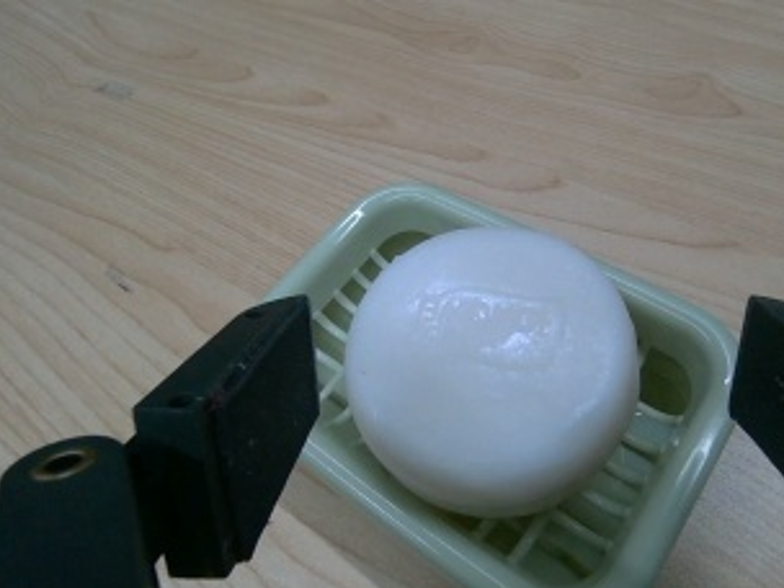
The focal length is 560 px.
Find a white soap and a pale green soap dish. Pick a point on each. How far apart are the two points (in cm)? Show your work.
White soap: pixel (493, 370), depth: about 11.6 cm
Pale green soap dish: pixel (568, 560), depth: about 12.5 cm
Offset across the image: about 4.7 cm
Depth offset = 12.5 - 11.6 = 0.9 cm
Straight-line distance = sqrt(offset across the image^2 + depth offset^2) = sqrt(4.7^2 + 0.9^2) = 4.8 cm
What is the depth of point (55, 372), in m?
0.195
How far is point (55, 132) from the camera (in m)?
0.267
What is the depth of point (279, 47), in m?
0.280
